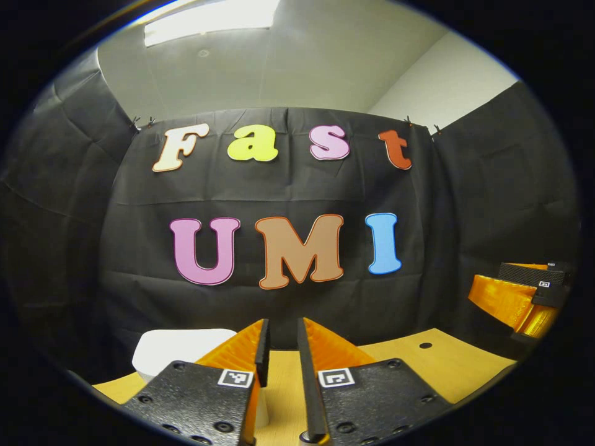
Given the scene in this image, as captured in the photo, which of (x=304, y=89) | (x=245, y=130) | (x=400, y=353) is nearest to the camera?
(x=400, y=353)

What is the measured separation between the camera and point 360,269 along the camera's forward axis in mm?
704

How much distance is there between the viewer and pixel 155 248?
2.166ft

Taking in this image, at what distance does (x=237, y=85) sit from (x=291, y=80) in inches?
22.30

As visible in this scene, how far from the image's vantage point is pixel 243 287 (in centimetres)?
67.8

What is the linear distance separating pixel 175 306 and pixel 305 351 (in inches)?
31.22

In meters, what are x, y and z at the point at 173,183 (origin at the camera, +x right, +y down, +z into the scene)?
(-0.546, -0.201, 0.733)

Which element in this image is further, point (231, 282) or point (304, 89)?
point (304, 89)

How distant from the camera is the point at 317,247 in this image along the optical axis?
719 millimetres

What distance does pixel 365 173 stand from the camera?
76.0cm

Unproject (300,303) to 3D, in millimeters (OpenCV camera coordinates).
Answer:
(14, 344, 686)

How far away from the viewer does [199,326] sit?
61.7cm

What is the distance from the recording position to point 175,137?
2.611 ft

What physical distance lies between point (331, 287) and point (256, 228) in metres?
0.38

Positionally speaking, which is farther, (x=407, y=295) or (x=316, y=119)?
(x=316, y=119)

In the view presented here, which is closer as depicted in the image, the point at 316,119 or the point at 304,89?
the point at 316,119

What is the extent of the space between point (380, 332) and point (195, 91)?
106.06 inches

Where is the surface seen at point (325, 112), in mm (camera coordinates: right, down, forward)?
(160, -669, 890)

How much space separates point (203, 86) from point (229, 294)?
222.1 centimetres

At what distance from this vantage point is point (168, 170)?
2.444 ft

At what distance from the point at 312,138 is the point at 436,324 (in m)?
1.09

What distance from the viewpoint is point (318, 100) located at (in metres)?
1.70

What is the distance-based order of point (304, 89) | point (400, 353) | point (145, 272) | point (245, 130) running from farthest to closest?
point (304, 89), point (245, 130), point (145, 272), point (400, 353)
